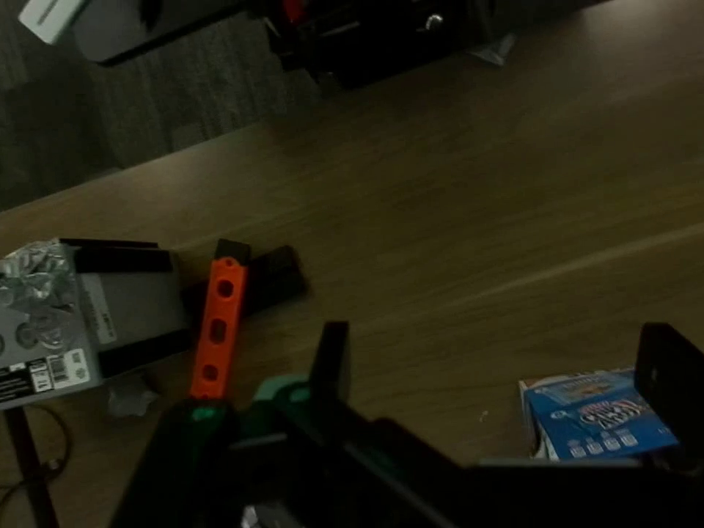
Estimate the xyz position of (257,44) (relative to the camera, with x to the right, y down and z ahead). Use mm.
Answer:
(-256, -598, 1491)

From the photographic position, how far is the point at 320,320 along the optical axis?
0.697 metres

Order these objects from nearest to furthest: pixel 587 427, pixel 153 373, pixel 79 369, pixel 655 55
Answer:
pixel 587 427 < pixel 79 369 < pixel 655 55 < pixel 153 373

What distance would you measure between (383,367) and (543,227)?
266 mm

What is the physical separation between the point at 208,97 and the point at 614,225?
3.985 ft

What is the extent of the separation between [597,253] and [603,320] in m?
0.082

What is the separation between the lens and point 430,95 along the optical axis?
2.154 feet

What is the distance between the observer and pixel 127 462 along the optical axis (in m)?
0.749

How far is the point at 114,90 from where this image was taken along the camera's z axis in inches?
62.16

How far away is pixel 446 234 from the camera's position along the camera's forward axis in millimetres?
662

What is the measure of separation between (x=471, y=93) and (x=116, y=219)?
493 mm

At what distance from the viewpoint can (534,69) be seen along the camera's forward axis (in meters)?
0.631

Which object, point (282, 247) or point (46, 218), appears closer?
point (282, 247)

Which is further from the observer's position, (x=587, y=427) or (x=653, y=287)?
(x=653, y=287)

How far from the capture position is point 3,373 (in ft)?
1.758

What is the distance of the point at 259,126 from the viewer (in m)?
0.703

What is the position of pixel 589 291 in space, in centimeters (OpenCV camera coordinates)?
(28.8, 3.3, 63.1)

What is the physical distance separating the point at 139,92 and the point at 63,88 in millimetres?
237

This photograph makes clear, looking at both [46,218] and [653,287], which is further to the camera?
[46,218]

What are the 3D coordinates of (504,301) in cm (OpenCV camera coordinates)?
(18.9, 4.6, 65.1)

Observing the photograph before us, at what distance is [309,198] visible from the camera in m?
0.693

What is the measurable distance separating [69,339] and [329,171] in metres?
0.342

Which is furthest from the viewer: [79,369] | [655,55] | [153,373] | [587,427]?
[153,373]
